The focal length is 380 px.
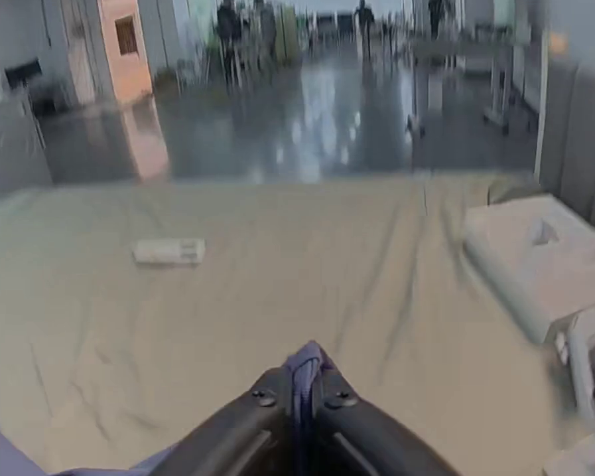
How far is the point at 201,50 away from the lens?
6.19 m

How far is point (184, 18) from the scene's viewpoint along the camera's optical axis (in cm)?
596.6

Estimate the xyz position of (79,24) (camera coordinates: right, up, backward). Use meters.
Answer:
(-4.353, 4.155, -5.879)

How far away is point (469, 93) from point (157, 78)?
17.644 ft

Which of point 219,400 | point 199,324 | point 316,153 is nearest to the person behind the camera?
point 219,400

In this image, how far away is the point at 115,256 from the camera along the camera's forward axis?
2.625 feet

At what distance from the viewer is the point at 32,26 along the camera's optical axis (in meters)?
5.54

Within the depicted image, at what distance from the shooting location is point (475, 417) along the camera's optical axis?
396 mm

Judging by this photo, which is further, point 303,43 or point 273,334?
point 303,43

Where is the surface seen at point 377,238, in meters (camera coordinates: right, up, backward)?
(0.163, -0.001, -0.758)

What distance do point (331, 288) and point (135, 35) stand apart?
742.5 centimetres

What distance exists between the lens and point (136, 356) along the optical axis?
54.0 centimetres

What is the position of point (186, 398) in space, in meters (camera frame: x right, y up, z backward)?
(-0.150, -0.219, -0.473)

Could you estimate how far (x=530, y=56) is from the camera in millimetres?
3100

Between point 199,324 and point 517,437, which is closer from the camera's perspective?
point 517,437

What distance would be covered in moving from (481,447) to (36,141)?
10.823 ft

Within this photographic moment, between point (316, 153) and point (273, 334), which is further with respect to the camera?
point (316, 153)

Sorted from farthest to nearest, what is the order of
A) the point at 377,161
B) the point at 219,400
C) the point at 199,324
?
1. the point at 377,161
2. the point at 199,324
3. the point at 219,400

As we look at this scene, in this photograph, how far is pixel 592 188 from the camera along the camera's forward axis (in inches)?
23.57

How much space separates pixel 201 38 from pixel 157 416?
23.125 ft

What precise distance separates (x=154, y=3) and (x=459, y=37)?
576.4 centimetres

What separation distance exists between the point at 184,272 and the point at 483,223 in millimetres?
580

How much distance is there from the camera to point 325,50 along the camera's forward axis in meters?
5.97
